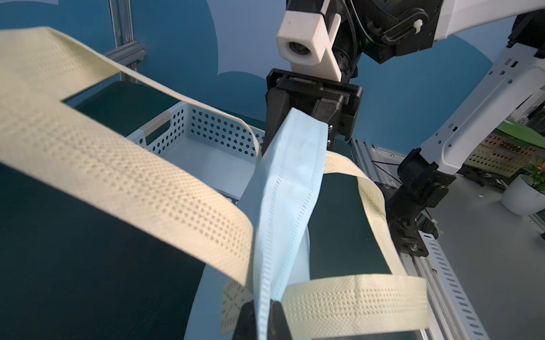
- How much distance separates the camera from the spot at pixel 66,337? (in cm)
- 23.5cm, roughly.
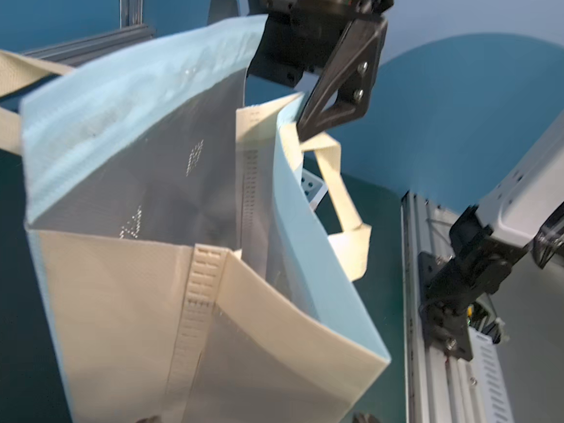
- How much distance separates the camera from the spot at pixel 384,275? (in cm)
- 52.8cm, roughly.
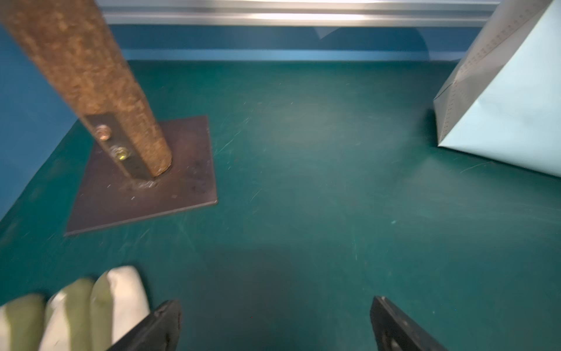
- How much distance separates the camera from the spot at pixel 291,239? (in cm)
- 18.2cm, roughly.
